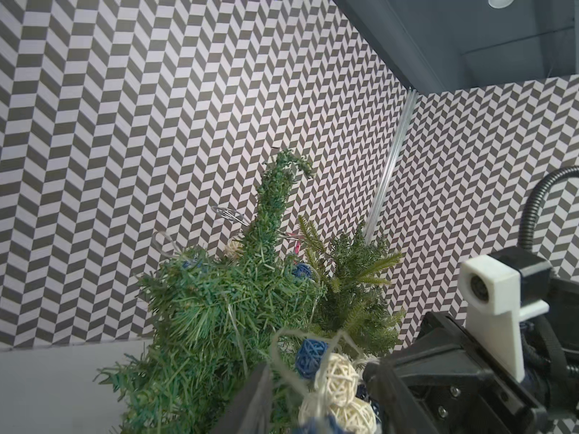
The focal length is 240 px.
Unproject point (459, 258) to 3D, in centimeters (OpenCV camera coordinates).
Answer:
(51.5, 11.9, 71.4)

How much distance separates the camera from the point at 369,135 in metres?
0.890

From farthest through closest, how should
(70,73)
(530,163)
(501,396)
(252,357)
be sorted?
(530,163) → (70,73) → (252,357) → (501,396)

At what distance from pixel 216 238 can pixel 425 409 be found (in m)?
0.572

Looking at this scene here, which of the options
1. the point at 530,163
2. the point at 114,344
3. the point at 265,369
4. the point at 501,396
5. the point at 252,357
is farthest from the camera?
the point at 530,163

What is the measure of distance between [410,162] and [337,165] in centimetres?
28.4

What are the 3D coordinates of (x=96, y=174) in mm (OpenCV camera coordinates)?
(-377, -78, 492)

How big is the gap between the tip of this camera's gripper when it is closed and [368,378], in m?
0.101

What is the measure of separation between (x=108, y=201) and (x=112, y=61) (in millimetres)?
250

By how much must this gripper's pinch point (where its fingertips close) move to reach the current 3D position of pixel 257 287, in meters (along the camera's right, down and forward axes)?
(-0.035, 0.014, 0.147)

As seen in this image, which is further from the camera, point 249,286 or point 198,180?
point 198,180

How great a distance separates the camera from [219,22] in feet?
1.783

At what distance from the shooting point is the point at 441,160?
2.617 feet

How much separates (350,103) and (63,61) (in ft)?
2.316

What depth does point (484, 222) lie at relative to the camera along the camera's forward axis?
26.73 inches

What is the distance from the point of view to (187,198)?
595 millimetres

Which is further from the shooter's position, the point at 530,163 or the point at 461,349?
the point at 530,163

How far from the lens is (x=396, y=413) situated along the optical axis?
0.064 meters

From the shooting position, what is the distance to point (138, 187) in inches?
21.05

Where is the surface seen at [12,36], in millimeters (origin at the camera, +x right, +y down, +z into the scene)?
(-423, -259, 392)

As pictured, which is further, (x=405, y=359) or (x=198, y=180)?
(x=198, y=180)

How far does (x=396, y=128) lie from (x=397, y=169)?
0.172m

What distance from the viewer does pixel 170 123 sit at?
0.539 meters

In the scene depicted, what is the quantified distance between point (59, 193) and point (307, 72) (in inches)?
24.82

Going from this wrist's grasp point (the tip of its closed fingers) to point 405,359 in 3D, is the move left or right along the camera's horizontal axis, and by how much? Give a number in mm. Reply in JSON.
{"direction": "right", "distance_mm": 80}

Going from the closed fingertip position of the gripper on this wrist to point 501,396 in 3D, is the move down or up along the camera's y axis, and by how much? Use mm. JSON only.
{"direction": "down", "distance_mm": 61}

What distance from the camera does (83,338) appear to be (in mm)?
537
